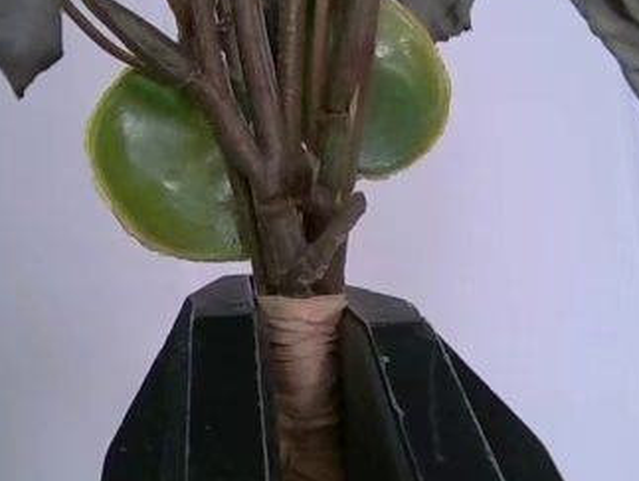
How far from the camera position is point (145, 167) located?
100 mm

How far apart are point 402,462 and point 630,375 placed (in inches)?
22.72

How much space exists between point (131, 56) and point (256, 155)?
1.06 inches

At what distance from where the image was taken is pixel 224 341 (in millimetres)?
76

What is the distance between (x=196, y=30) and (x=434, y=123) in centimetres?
3.9

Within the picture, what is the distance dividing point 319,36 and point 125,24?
0.03 meters

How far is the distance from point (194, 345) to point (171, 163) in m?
0.03

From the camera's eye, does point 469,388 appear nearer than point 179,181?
Yes

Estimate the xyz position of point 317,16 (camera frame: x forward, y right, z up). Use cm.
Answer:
(8.8, 0.0, 2.5)

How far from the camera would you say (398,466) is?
0.219 feet

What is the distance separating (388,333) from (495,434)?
16 millimetres

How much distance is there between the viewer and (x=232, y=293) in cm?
8.7

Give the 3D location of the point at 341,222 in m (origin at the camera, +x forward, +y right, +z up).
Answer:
(0.091, 0.002, 0.002)

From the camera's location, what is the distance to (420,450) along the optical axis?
0.220 ft

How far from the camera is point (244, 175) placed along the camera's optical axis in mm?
89

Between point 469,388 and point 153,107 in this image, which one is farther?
point 153,107

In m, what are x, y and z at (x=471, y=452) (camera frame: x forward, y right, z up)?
(0.068, 0.013, -0.018)

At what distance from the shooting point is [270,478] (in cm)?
6.2

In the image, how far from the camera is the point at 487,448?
2.72 inches

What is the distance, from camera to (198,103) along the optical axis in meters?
0.09
